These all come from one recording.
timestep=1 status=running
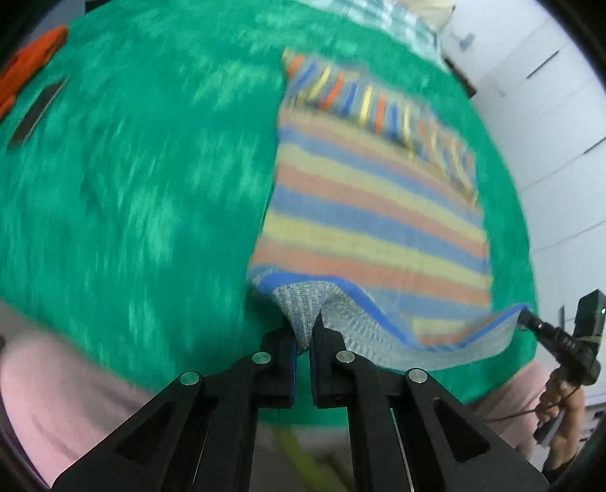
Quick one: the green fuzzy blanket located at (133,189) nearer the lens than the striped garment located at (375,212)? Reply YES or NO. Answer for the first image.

YES

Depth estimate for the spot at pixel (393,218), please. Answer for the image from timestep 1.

~237 millimetres

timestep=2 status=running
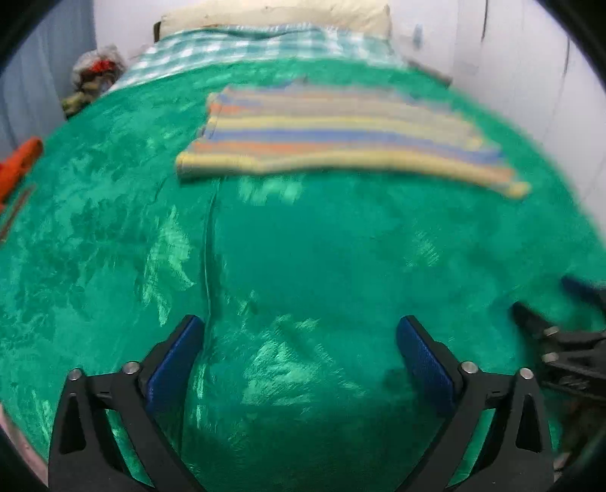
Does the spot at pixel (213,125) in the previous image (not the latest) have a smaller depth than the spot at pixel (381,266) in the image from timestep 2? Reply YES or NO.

NO

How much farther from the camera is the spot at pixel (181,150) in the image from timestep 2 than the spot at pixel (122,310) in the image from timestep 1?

53 millimetres

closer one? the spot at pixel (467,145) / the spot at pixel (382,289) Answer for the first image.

The spot at pixel (382,289)

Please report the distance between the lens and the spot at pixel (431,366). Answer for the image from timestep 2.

~69 millimetres

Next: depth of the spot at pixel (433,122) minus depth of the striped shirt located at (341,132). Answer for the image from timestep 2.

~42 millimetres

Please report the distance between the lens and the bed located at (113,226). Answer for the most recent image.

~128 millimetres

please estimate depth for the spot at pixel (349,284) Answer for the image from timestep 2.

~110 millimetres

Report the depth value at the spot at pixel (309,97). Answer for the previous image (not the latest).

~255 millimetres

